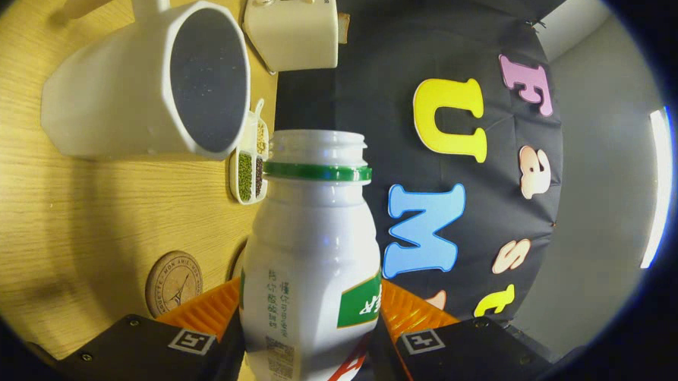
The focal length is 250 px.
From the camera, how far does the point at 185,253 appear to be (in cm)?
19.4

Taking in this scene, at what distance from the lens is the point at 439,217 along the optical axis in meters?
0.82

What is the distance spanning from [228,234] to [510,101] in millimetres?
1137

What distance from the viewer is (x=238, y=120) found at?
115mm

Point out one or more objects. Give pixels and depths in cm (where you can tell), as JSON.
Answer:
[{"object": "wooden table", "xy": [70, 229]}, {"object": "uncapped bottle", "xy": [309, 259], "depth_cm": 7.7}, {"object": "toaster", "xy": [294, 26], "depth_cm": 32.7}]

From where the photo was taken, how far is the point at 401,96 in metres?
0.77

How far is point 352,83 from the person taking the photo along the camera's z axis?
2.466 ft

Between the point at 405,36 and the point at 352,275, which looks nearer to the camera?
the point at 352,275

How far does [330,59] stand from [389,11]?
593 mm

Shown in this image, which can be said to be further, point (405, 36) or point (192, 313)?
point (405, 36)

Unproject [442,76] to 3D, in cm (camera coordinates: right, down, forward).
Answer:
(39.7, -47.4, 77.7)

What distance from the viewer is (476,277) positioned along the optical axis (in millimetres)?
866

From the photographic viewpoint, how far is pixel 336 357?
82mm

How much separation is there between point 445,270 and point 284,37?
3.163ft

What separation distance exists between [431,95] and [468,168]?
0.33 m

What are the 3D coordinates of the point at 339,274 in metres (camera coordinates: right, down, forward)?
(0.001, 0.032, 0.078)

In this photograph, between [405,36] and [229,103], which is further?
[405,36]

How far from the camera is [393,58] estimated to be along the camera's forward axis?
29.72 inches
